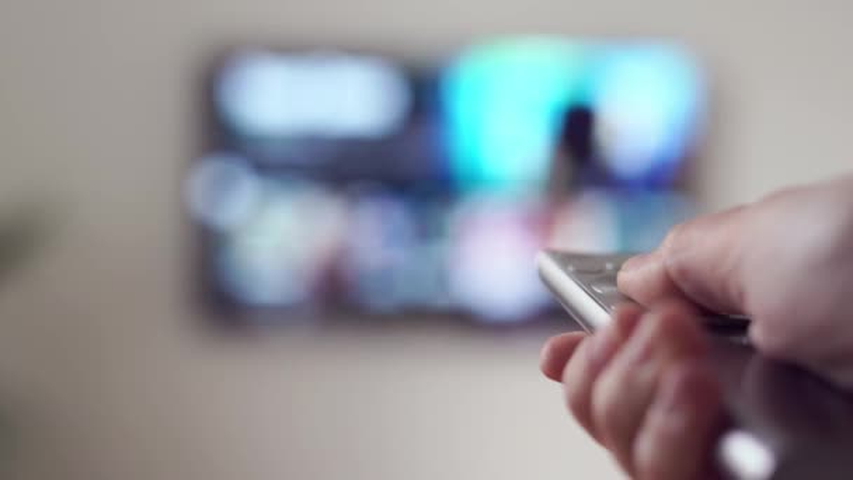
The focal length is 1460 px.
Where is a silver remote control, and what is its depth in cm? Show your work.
Position in the image: (602, 291)
Edges: (538, 265), (745, 333)
Size in the image = √((745 − 538)² + (333 − 265)²) = 218 px
True size ≈ 6.5 cm
Depth = focal length × true size / size in the image = 1460 × 6.5 / 218 = 43.5 cm
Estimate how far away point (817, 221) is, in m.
0.38
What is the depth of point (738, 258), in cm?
39.3
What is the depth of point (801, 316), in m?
0.38
